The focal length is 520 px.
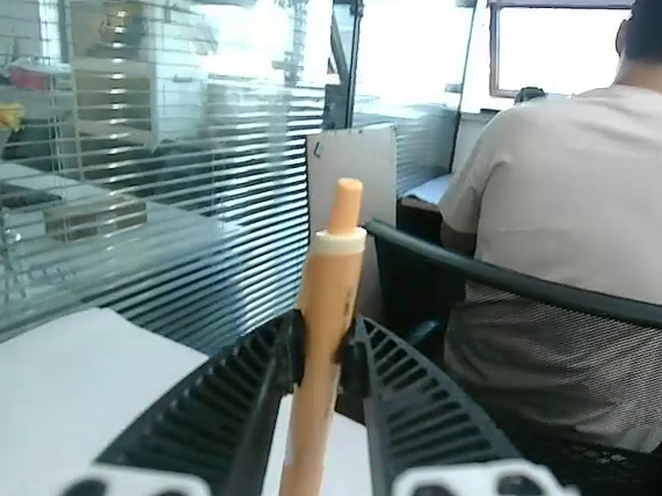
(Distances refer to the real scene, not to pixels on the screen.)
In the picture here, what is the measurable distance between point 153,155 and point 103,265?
0.727ft

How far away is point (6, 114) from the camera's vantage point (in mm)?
740

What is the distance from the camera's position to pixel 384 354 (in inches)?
4.68

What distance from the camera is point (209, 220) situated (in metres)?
1.15

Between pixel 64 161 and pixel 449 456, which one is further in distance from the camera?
pixel 64 161

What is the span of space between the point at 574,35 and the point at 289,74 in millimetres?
1346

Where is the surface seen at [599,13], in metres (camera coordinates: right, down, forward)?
(1.002, -0.875, 1.927)

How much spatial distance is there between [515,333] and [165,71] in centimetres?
77.5

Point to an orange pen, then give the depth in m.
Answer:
(332,279), 0.133 m

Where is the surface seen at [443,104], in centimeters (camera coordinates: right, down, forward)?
(45.0, -57.3, 207.9)

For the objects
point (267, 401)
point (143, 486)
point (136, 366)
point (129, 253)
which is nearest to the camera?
point (143, 486)

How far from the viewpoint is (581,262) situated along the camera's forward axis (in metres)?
0.83

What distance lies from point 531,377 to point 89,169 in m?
0.82

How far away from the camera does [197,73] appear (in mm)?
1025

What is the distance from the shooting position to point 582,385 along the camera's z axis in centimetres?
84.0

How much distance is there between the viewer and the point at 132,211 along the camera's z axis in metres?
0.97

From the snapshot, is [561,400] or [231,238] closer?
[561,400]

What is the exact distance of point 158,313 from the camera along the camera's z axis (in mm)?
1086
